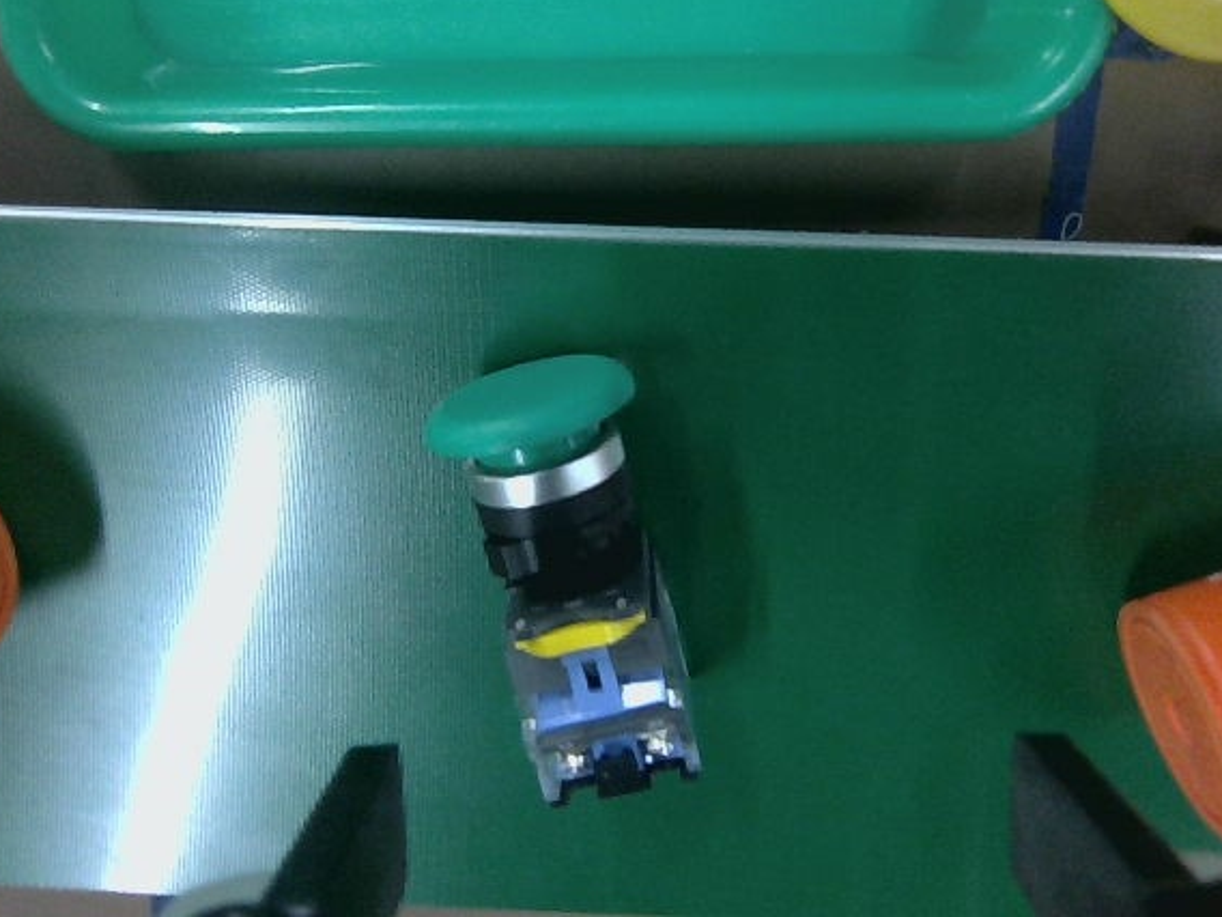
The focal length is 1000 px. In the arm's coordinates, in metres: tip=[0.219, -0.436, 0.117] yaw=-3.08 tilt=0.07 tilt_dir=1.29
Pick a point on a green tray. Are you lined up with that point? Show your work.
Green tray: at (175, 13)
Where the gripper would land: (694, 698)
Error right in the image: about -0.122 m
Error up in the image: about 0.138 m
Image right, in the arm's axes = (cos(yaw), sin(yaw)) = (cos(-3.08), sin(-3.08)) = (-0.998, -0.062)
Image up, in the arm's axes = (-sin(yaw), cos(yaw)) = (0.062, -0.998)
Move = error right * image right + error up * image up = -0.122 * (-0.998, -0.062) + 0.138 * (0.062, -0.998) = (0.130, -0.130) m
New position = tip + move = (0.219, -0.436) + (0.130, -0.130) = (0.349, -0.566) m
Distance to move = sqrt(0.130^2 + (-0.130)^2) = 0.184 m
Lined up (within 0.02 m)? 0.184 >= 0.02, so no
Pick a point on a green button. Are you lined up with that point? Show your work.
Green button: at (528, 416)
Where the gripper would land: (694, 698)
Error right in the image: about -0.029 m
Error up in the image: about 0.052 m
Image right, in the arm's axes = (cos(yaw), sin(yaw)) = (cos(-3.08), sin(-3.08)) = (-0.998, -0.062)
Image up, in the arm's axes = (-sin(yaw), cos(yaw)) = (0.062, -0.998)
Move = error right * image right + error up * image up = -0.029 * (-0.998, -0.062) + 0.052 * (0.062, -0.998) = (0.032, -0.050) m
New position = tip + move = (0.219, -0.436) + (0.032, -0.050) = (0.251, -0.486) m
Distance to move = sqrt(0.032^2 + (-0.050)^2) = 0.059 m
Lined up (within 0.02 m)? 0.059 >= 0.02, so no
